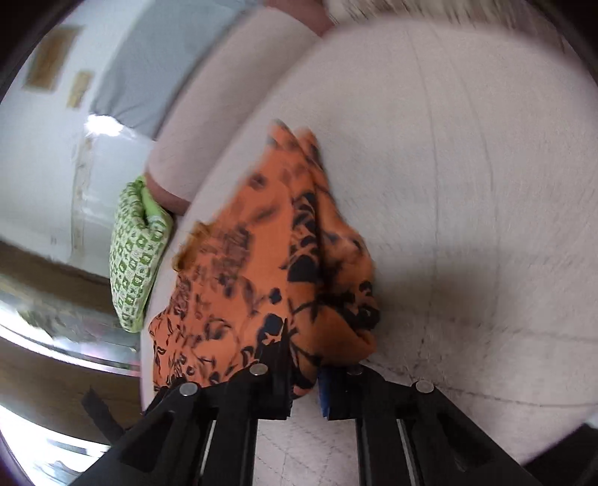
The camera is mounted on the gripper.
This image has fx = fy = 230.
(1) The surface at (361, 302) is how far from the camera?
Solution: The surface at (361, 302) sits about 116 millimeters away.
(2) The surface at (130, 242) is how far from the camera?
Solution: The surface at (130, 242) sits about 587 millimeters away.
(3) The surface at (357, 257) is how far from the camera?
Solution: The surface at (357, 257) sits about 128 millimeters away.
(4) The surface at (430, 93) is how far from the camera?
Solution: The surface at (430, 93) sits about 118 millimeters away.
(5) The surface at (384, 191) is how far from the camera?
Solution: The surface at (384, 191) sits about 132 millimeters away.
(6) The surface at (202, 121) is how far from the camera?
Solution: The surface at (202, 121) sits about 494 millimeters away.
